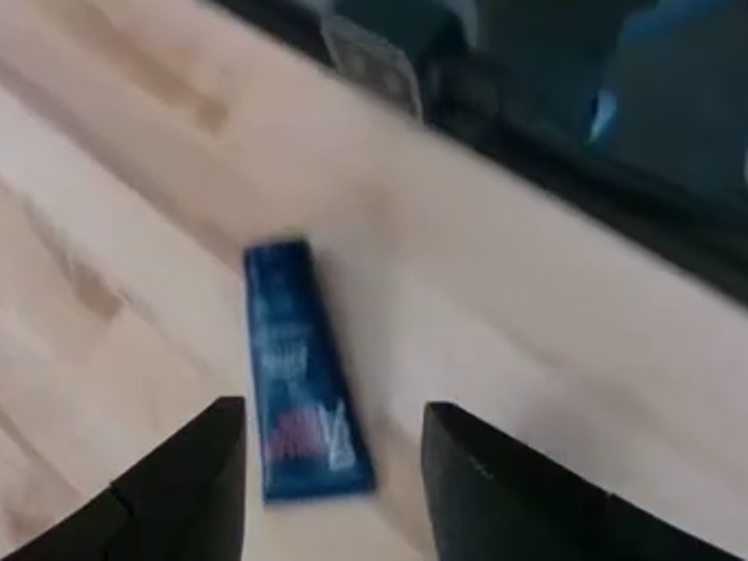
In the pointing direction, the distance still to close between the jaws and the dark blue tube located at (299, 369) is 151 millimeters.
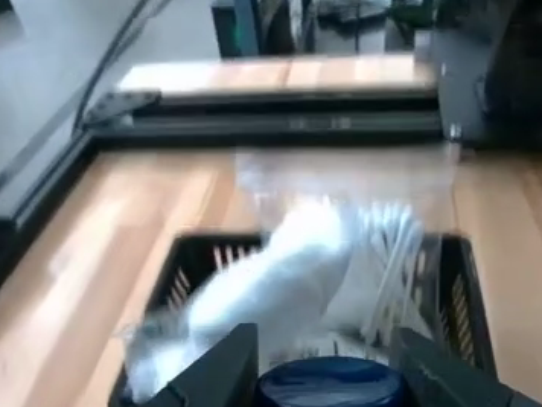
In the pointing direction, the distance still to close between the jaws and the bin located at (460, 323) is 108 millimeters.
